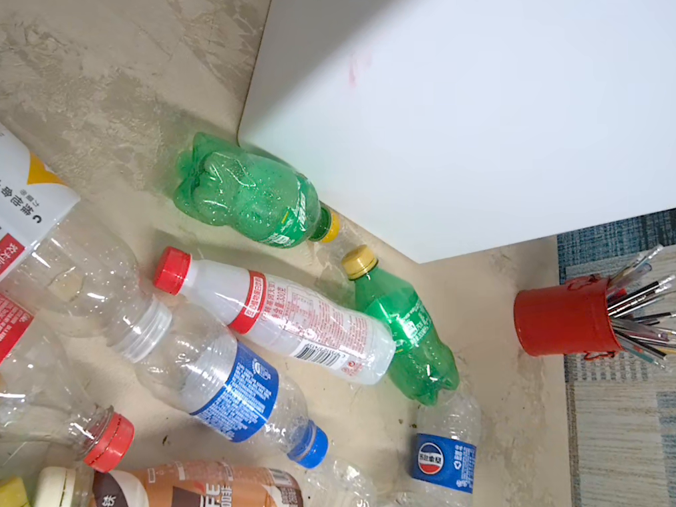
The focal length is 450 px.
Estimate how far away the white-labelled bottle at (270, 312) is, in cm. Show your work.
True size ≈ 20.1 cm
Edges: (158, 267), (391, 360)
Apparent size = sqrt((391 - 158)^2 + (360 - 267)^2) = 251 px
Distance from the camera = focal length * true size / apparent size = 450 * 20.1 / 251 = 36.0 cm
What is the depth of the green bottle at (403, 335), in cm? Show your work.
True size ≈ 15.7 cm
Edges: (353, 250), (438, 394)
Apparent size = sqrt((438 - 353)^2 + (394 - 250)^2) = 167 px
Distance from the camera = focal length * true size / apparent size = 450 * 15.7 / 167 = 42.3 cm
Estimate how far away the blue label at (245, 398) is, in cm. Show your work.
True size ≈ 3.7 cm
Edges: (223, 384), (269, 414)
Apparent size = sqrt((269 - 223)^2 + (414 - 384)^2) = 55 px
Distance from the camera = focal length * true size / apparent size = 450 * 3.7 / 55 = 30.3 cm
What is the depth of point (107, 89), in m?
0.337
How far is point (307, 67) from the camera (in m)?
0.319
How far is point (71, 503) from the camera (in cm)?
24.6
